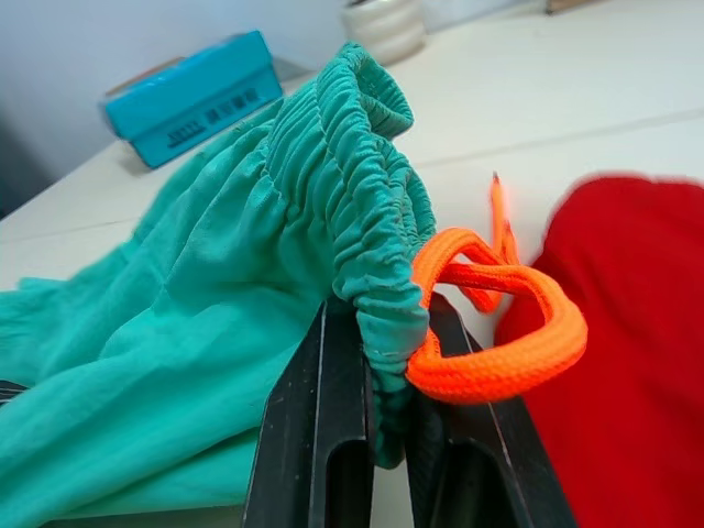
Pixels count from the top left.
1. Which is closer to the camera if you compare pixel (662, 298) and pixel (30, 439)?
pixel (30, 439)
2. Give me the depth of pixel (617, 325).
around 6 inches
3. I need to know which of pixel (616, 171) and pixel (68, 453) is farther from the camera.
pixel (616, 171)
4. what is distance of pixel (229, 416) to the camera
around 4 inches
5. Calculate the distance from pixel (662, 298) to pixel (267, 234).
around 5 inches
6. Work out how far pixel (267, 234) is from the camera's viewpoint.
around 4 inches
